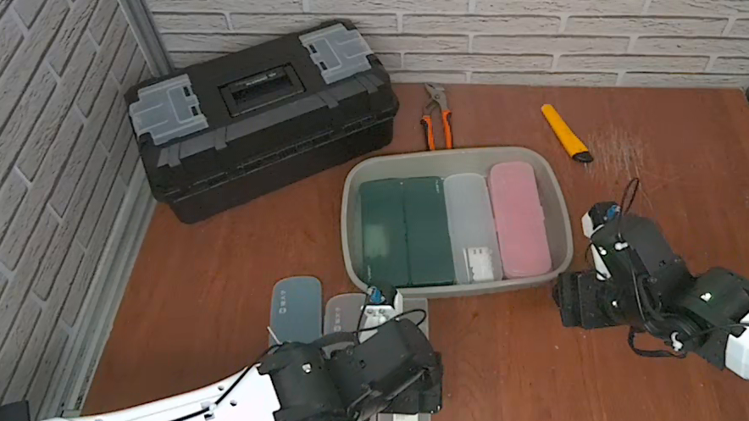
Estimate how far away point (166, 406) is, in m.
0.497
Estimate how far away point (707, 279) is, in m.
0.591
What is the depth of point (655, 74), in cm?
125.2
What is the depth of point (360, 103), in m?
1.003
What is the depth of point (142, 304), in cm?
94.5
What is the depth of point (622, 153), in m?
1.138
